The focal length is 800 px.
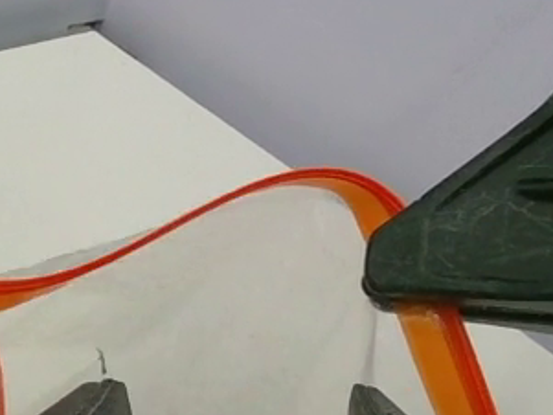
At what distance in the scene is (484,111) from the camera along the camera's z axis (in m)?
0.695

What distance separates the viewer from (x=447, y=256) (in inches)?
6.22

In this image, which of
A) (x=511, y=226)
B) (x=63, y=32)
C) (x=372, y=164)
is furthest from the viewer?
(x=63, y=32)

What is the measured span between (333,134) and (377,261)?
61.6cm

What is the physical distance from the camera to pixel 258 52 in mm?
791

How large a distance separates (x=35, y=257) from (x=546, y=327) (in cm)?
42.8

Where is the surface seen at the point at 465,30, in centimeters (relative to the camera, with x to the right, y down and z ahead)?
(15.6, -14.4, 68.3)

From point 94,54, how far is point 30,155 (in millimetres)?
198

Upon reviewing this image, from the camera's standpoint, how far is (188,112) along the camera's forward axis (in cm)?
76.8

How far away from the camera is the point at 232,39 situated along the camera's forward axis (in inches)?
31.59

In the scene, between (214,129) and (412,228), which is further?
(214,129)

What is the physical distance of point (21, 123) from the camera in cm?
65.5

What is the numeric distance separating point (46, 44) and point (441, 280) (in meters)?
0.685

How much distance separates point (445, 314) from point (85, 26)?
0.774 m

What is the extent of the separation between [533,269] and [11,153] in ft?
1.742

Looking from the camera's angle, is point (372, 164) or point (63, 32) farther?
point (63, 32)

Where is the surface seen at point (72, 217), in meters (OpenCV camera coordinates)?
(-0.150, 0.008, 0.585)

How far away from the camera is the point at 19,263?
20.71 inches

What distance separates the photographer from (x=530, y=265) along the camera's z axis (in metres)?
0.155

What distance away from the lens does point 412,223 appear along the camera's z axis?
162mm

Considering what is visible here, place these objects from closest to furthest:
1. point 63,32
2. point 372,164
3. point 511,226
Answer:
point 511,226 < point 372,164 < point 63,32

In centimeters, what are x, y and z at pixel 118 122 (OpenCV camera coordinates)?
(-13.9, -7.3, 71.0)

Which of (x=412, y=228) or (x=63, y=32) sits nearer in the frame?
(x=412, y=228)
